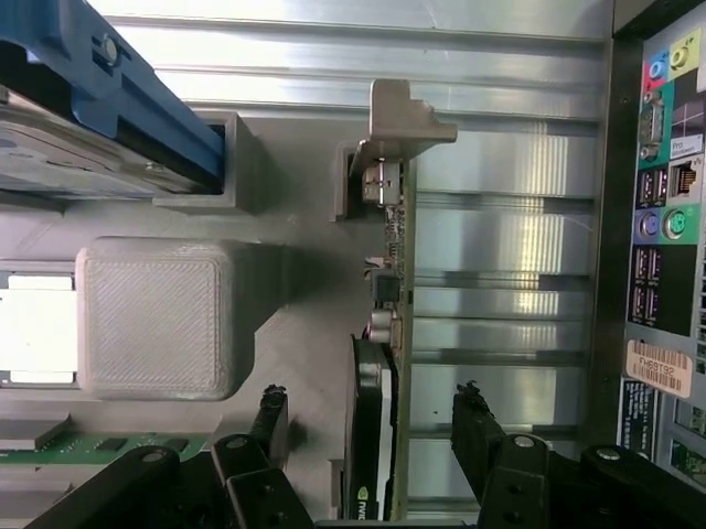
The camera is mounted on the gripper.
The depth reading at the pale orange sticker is 18.6 cm.
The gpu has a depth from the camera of 14.2 cm.
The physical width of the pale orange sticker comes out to 1.7 cm.
